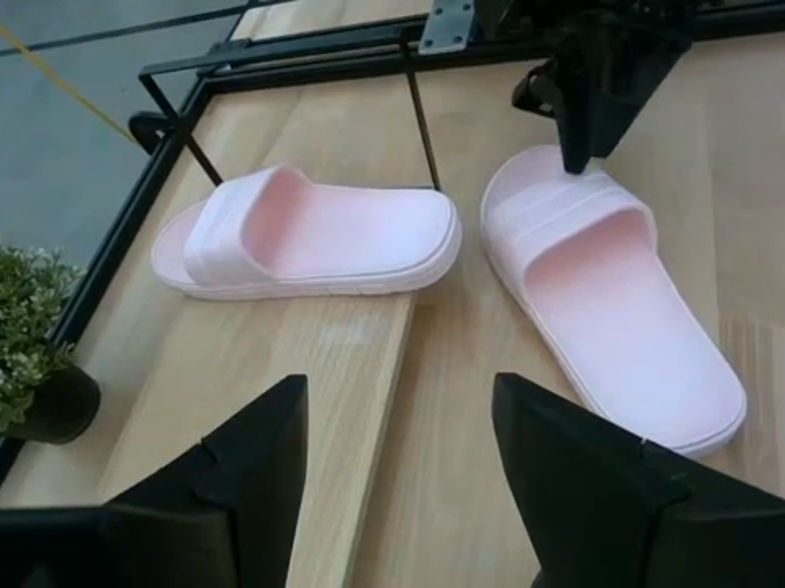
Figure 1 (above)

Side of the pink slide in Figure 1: right.
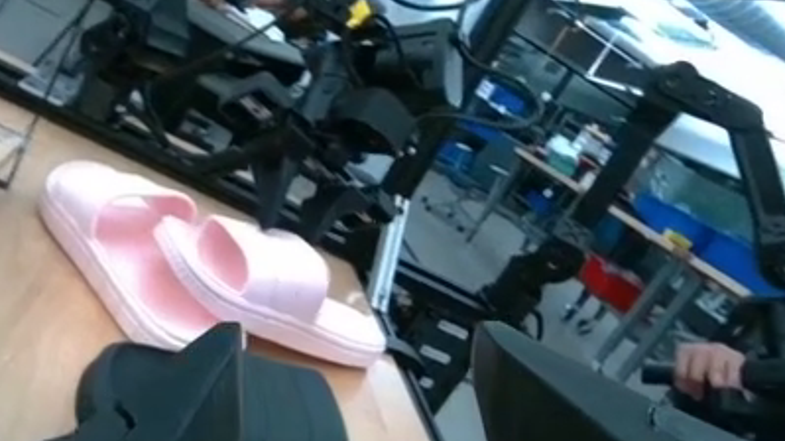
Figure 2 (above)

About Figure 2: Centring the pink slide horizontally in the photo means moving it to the right.
